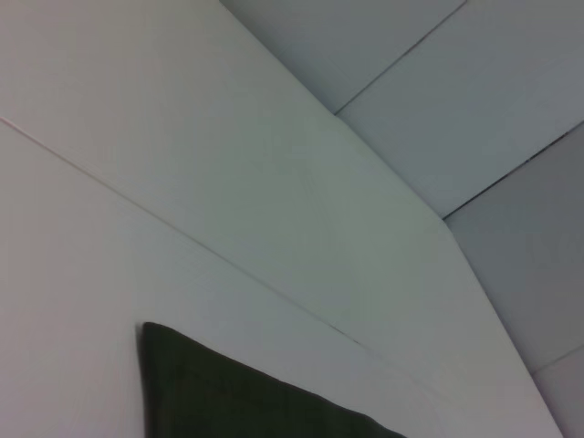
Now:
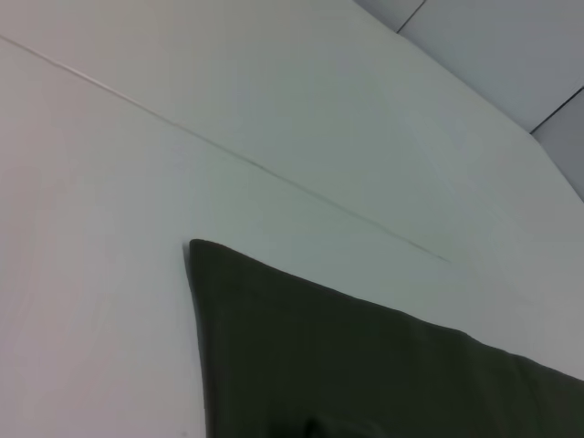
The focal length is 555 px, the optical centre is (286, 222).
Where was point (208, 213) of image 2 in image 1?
[161, 294]
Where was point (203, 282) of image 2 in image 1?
[152, 364]
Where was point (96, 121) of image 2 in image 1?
[69, 201]
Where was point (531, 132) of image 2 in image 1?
[443, 219]
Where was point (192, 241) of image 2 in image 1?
[145, 323]
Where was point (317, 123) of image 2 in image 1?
[260, 205]
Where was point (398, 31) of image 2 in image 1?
[336, 113]
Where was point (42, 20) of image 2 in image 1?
[27, 96]
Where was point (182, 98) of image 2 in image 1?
[145, 177]
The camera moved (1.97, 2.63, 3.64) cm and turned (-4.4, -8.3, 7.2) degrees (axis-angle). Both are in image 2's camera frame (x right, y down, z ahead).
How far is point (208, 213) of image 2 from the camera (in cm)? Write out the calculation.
Match in image 1: (161, 294)
Lens distortion: small
Corrected for the turn = (161, 294) rotated by (4.4, 8.3, -7.2) degrees = (251, 260)
Disparity in y = 260 − 213 = 47 px
Pixels from centre = 260 − 222 = 38 px
Depth = (focal length × move down − pixels from centre × move ahead) / disparity = (555 × 2.63 − 38 × 3.64) / 47 = (1459.65 − 138.32) / 47 = 1321.33 / 47 = 28.1 cm
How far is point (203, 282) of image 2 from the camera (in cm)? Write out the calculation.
Match in image 1: (152, 364)
Lens distortion: small
Corrected for the turn = (152, 364) rotated by (4.4, 8.3, -7.2) degrees = (251, 327)
Disparity in x = 251 − 203 = 48 px
Pixels from centre = 251 − 286 = -35 px
Depth = (focal length × move right − pixels from centre × move ahead) / disparity = (555 × 1.97 − (-35) × 3.64) / 48 = (1093.35 − (-127.4)) / 48 = 1220.75 / 48 = 25.4 cm
